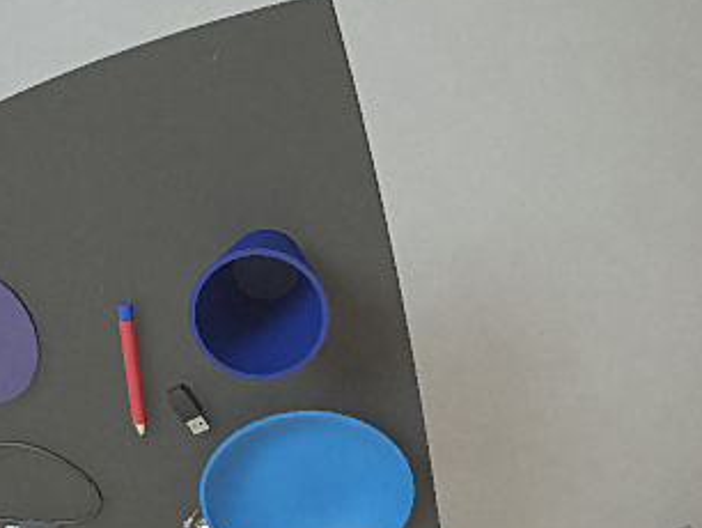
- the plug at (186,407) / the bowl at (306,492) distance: 10.8 centimetres.
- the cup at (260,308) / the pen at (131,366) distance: 9.4 centimetres.
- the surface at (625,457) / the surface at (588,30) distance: 114.3 centimetres.
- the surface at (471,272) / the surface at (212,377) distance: 97.6 centimetres.
